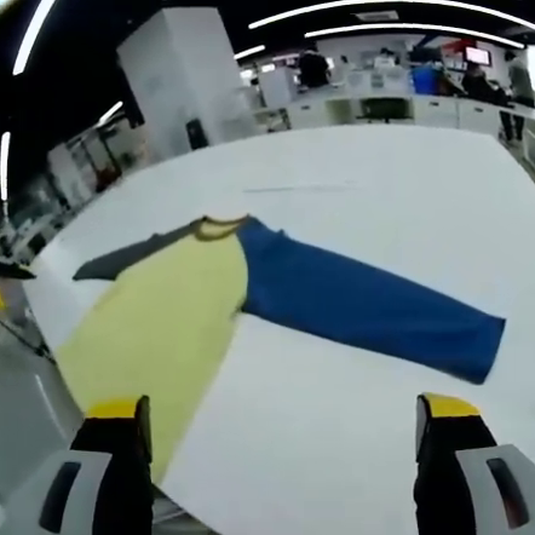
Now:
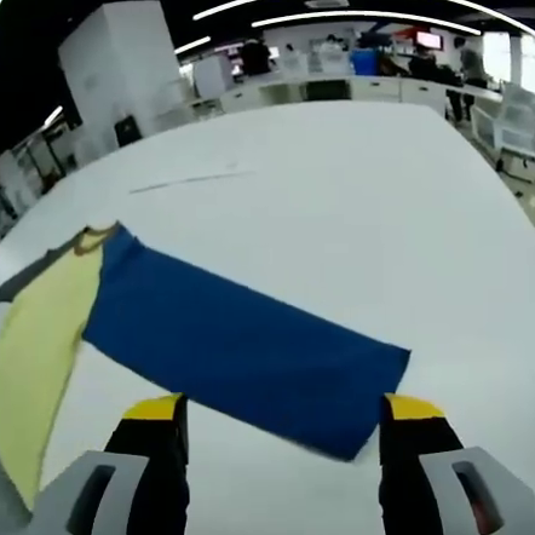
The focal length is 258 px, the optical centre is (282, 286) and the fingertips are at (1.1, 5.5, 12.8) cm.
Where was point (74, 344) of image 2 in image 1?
[232, 315]
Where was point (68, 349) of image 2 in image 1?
[225, 319]
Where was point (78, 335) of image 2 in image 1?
[237, 308]
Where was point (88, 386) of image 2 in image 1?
[260, 351]
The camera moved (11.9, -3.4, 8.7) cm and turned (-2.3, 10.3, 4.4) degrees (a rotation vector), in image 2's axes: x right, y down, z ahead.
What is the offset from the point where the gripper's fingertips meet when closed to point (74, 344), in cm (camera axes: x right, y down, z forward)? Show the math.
Match in image 1: (232, 315)
Lens distortion: too large to triangulate
Depth by eye ≈ 21.4 cm
Right of the camera ≈ -23.4 cm
Down from the camera ≈ 6.5 cm
From the fingertips = (right, down, depth) - fingertips = (-23.4, 6.5, 21.4) - (1.1, 5.5, 12.8) = (-24.5, 1.0, 8.6) cm
Between the fingers? no
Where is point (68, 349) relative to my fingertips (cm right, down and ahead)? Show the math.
Match in image 1: (225, 319)
Lens distortion: too large to triangulate
Depth by eye ≈ 21.2 cm
Right of the camera ≈ -24.5 cm
Down from the camera ≈ 7.2 cm
From the fingertips = (right, down, depth) - fingertips = (-24.5, 7.2, 21.2) - (1.1, 5.5, 12.8) = (-25.6, 1.7, 8.4) cm
Between the fingers? no
